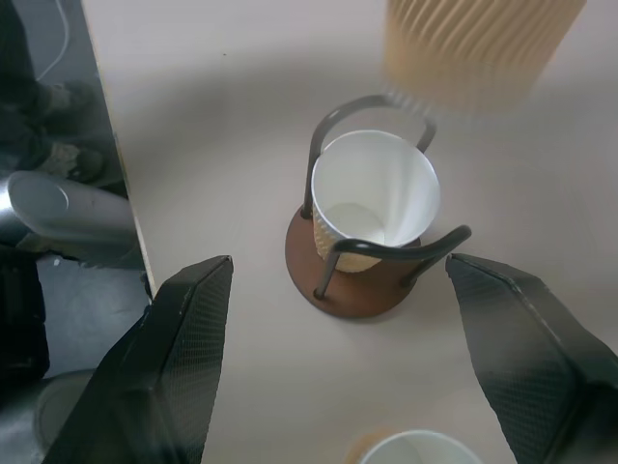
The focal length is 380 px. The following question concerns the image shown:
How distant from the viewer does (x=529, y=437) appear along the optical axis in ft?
0.22

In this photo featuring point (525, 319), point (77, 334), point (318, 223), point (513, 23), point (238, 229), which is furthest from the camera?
point (77, 334)

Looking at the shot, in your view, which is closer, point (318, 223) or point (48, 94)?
point (318, 223)

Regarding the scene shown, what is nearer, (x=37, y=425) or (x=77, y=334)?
(x=37, y=425)

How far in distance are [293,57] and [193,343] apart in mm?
342

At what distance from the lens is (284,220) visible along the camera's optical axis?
11.94 inches

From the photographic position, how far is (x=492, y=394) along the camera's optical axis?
7.9cm

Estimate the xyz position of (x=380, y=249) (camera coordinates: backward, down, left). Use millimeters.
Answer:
(-179, 8, -36)

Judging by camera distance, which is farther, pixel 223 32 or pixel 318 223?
pixel 223 32

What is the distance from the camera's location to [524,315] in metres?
0.07

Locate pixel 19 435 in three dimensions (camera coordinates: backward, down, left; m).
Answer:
(-0.333, 0.179, 0.250)

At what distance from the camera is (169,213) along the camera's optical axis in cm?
30.3

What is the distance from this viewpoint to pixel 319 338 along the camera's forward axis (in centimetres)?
27.5

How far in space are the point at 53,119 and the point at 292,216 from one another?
100.4cm

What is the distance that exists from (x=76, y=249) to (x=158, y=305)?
43.7cm

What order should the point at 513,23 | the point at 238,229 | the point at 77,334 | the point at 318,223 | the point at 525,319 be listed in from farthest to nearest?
1. the point at 77,334
2. the point at 238,229
3. the point at 318,223
4. the point at 513,23
5. the point at 525,319

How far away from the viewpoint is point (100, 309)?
0.98 metres

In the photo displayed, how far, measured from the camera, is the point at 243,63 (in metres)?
0.35

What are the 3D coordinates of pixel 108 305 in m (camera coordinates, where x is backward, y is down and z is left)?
(-0.989, 0.193, 0.509)

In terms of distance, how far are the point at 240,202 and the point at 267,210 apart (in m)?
0.02

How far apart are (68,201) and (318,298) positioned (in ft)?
1.05

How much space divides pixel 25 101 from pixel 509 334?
1.14 m

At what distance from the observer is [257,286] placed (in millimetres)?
286
